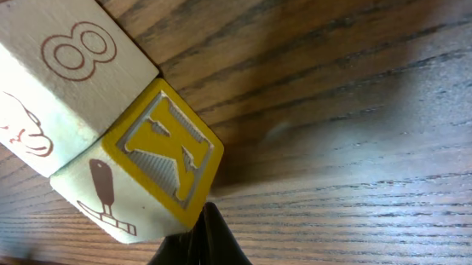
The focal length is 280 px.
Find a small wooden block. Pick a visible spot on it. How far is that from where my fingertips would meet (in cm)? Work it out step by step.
Where the fingertips would meet: at (198, 217), depth ≈ 9.5 cm
Small wooden block: at (135, 183), depth ≈ 6.3 cm
Forward = object depth - fingertip depth = 6.3 - 9.5 = -3.2 cm
Right of the fingertips ≈ -1.4 cm
Down from the fingertips ≈ -1.9 cm
Total distance = √(forward² + right² + down²) = √((-3.2)² + (-1.4)² + (-1.9)²) = 4.0 cm
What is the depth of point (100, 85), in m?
0.065
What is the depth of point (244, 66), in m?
0.068
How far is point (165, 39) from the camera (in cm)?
7.1
